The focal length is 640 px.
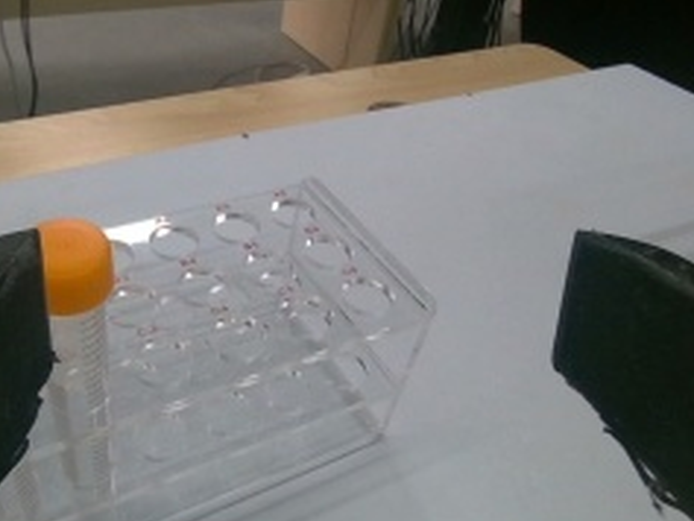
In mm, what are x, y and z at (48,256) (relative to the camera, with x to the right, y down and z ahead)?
(-63, -1, 126)

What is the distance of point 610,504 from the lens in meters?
0.26

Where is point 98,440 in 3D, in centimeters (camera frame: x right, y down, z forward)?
(-6.7, 4.9, 16.2)

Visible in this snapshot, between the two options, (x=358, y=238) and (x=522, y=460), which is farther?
(x=522, y=460)

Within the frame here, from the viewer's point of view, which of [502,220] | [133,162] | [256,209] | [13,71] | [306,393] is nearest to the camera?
[306,393]

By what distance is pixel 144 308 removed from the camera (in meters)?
0.19

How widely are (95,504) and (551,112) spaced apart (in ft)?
1.48

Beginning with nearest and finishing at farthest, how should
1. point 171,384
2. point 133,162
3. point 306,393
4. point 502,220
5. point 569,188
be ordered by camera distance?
point 171,384 < point 306,393 < point 133,162 < point 502,220 < point 569,188

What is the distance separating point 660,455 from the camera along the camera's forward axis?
0.09 m

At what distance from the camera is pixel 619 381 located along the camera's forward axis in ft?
0.31

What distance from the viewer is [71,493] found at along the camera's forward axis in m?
0.17

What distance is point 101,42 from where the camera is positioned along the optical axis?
6.672 feet

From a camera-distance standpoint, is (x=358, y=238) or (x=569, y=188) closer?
(x=358, y=238)

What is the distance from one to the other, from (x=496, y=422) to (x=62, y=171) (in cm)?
26.3

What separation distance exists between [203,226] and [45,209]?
0.479ft

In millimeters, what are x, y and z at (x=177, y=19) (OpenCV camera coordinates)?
(-634, -904, 2294)

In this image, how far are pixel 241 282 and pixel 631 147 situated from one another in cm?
38.1

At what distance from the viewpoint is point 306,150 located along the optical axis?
1.349 feet

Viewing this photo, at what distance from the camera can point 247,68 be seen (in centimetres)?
205.7

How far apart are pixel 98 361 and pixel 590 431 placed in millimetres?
215

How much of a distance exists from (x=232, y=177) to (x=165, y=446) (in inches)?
8.63

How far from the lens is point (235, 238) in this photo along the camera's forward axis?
22.3 centimetres

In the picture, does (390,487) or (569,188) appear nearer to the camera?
(390,487)
